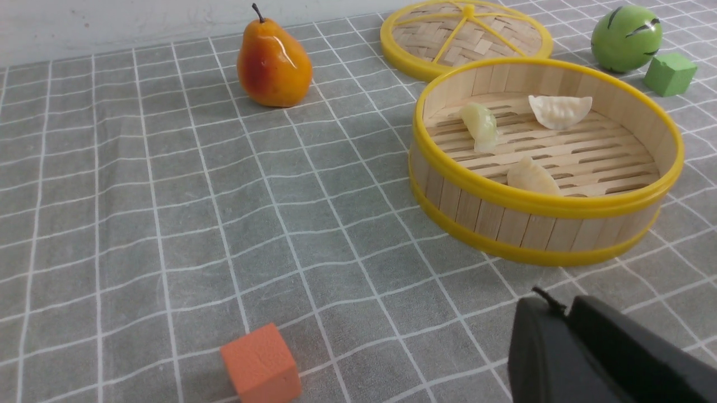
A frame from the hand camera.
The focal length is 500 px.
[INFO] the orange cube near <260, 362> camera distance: 29.4 centimeters
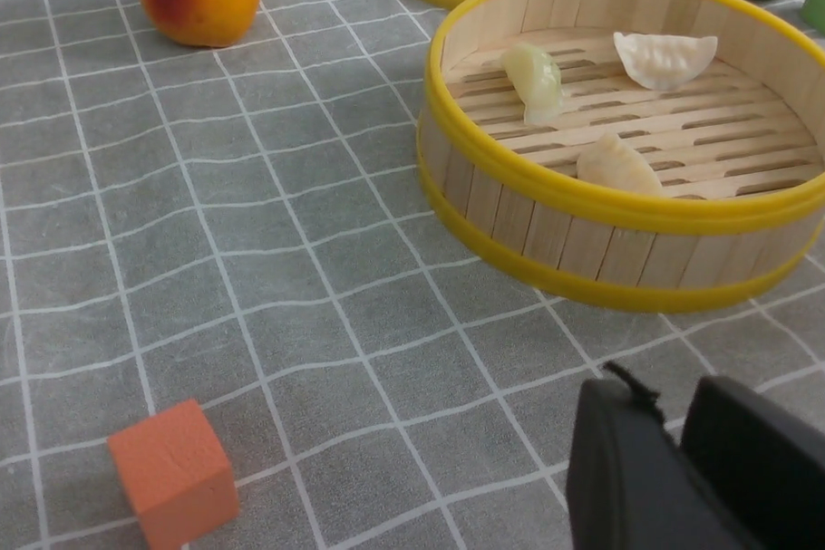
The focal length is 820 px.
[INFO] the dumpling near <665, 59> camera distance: 47.0 centimeters
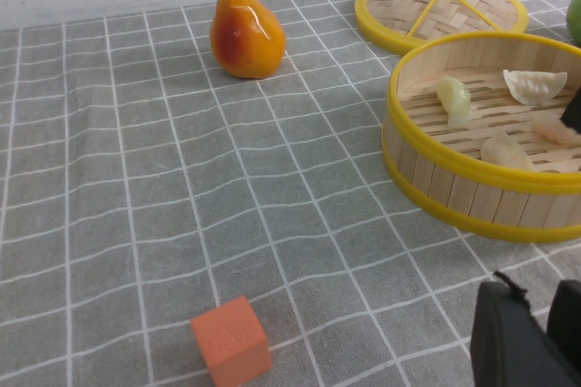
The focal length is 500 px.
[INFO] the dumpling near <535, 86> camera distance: 47.1 centimeters
